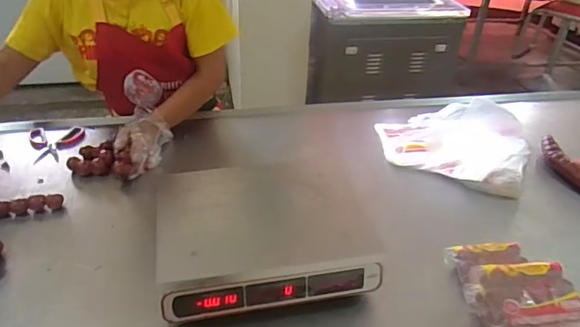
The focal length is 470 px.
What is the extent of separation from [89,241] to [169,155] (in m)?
0.305

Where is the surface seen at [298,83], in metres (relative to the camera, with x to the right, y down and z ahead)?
(0.041, -0.370, 2.173)

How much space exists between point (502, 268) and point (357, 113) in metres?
0.697

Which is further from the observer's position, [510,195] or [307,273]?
[510,195]

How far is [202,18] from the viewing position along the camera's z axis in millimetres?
1071

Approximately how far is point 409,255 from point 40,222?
2.308 feet

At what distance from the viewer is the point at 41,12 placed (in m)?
1.055

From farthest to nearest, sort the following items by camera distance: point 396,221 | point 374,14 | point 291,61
point 291,61 → point 374,14 → point 396,221

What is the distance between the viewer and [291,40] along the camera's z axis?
205.3 cm

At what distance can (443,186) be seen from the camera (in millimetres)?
1032

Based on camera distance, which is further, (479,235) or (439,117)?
(439,117)

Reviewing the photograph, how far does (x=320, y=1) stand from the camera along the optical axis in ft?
6.482

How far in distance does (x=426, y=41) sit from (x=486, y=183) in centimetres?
111.3

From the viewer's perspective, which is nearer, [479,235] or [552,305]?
[552,305]

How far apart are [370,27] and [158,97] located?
1084mm

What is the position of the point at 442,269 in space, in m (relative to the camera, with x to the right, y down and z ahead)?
(0.274, 0.191, 0.848)

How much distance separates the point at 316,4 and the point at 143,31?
3.607ft

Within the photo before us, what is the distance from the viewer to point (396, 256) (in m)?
0.853

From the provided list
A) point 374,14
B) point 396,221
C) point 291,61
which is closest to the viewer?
point 396,221

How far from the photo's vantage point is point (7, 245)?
2.824ft

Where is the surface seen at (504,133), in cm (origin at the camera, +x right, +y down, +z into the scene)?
(48.3, -6.7, 106.2)

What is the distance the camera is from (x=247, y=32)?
6.670 feet

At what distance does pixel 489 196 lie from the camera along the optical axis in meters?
1.013
